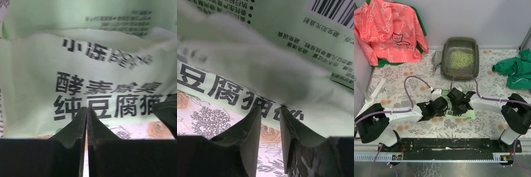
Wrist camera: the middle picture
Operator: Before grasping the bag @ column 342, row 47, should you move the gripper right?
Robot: Yes
